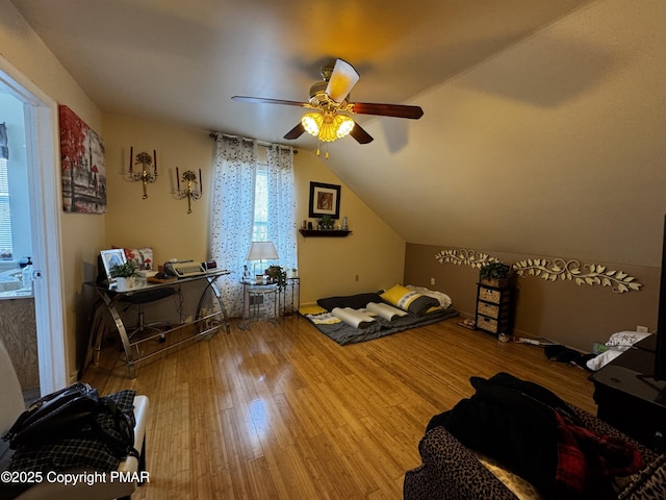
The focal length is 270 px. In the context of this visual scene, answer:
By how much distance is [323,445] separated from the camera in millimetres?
1705

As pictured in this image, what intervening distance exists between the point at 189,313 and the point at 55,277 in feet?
5.59

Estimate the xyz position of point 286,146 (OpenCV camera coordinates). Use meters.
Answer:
(-0.66, -1.47, 3.82)

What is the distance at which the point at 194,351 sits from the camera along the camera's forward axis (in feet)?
9.36

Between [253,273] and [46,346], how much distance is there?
218cm

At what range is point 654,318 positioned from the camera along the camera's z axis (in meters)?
2.56

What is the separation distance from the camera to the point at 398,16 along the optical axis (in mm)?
1438

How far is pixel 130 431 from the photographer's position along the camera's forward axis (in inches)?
42.3

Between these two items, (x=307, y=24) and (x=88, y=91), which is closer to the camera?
(x=307, y=24)

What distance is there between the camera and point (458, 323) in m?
3.91

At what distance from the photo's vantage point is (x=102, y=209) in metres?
2.74

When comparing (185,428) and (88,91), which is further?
(88,91)

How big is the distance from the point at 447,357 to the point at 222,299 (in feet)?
9.18

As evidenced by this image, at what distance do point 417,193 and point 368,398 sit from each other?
2.59 metres

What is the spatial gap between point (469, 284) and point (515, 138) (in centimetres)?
244

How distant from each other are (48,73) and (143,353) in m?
2.45

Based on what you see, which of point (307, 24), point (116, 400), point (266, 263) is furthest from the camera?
point (266, 263)

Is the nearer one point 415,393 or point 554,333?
point 415,393

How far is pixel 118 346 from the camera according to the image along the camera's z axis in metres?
2.88

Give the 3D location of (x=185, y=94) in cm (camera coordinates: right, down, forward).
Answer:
(-131, -139, 241)

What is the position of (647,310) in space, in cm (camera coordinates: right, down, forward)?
(304, 59, 261)

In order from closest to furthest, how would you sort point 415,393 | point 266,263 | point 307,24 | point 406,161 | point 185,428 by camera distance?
point 307,24, point 185,428, point 415,393, point 406,161, point 266,263

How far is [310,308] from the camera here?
4.24 metres
